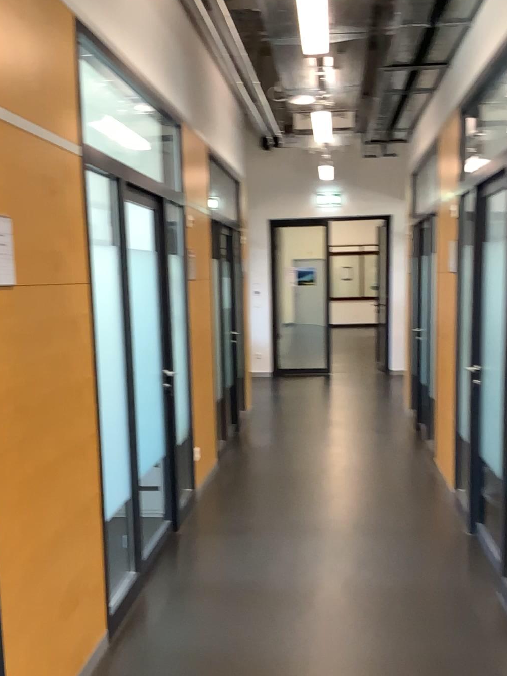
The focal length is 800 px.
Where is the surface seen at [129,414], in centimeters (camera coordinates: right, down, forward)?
(-62, 38, 398)

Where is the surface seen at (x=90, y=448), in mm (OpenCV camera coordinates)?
(-670, 456, 3293)

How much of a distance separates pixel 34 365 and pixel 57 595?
33.5 inches

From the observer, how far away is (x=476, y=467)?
4878mm

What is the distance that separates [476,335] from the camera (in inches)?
190

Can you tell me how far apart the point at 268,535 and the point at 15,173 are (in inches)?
116

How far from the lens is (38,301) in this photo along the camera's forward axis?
274cm

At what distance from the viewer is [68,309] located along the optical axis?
305cm

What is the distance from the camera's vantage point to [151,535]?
433 cm

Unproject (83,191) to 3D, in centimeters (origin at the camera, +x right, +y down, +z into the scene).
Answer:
(-69, -59, 328)

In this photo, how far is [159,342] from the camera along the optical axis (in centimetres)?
465

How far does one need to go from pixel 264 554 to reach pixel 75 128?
8.36ft

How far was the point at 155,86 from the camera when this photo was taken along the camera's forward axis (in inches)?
180

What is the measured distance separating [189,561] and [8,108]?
2.75m

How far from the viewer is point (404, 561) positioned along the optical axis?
4.29 meters

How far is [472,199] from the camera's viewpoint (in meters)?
4.98
